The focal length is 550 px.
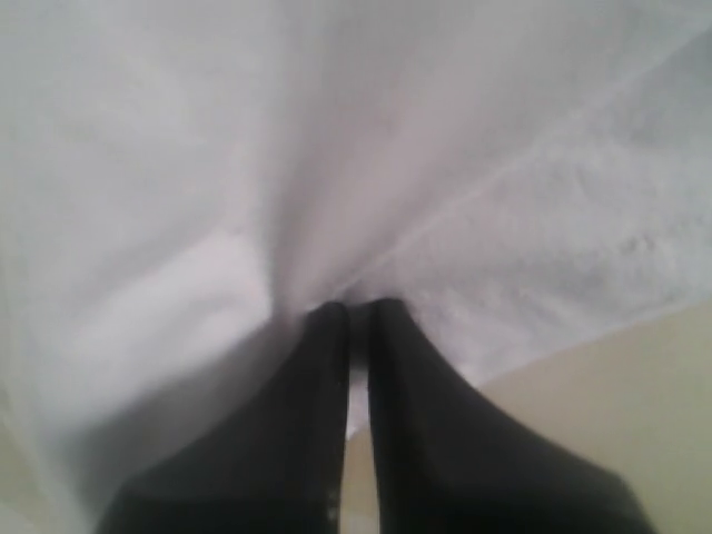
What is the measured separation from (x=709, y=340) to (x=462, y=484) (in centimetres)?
9.3

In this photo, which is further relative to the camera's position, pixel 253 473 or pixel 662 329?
pixel 662 329

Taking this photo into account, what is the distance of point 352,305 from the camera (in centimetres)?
13.2

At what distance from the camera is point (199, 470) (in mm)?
66

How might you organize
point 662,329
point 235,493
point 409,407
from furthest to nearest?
point 662,329 > point 409,407 > point 235,493

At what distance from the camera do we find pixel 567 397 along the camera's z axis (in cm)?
13.7

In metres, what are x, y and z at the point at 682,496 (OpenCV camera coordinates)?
(0.092, 0.071, 0.154)

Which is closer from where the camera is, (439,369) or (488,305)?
(439,369)

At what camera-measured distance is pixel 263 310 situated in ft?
0.44

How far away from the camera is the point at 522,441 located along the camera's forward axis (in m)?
0.07

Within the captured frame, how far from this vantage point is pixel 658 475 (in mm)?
150

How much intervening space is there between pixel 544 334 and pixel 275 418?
0.08 m

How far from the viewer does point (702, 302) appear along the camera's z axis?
0.12 meters

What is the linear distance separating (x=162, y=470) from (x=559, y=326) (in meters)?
0.10

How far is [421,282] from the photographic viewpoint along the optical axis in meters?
0.13

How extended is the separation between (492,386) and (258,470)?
8.5 cm

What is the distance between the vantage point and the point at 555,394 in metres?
0.14

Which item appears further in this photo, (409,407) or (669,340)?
(669,340)

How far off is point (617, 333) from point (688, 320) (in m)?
0.01

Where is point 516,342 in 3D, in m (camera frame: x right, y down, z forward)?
(0.039, 0.024, 0.132)

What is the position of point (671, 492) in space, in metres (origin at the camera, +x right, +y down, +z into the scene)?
(0.088, 0.069, 0.153)

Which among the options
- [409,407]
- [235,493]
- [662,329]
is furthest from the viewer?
[662,329]
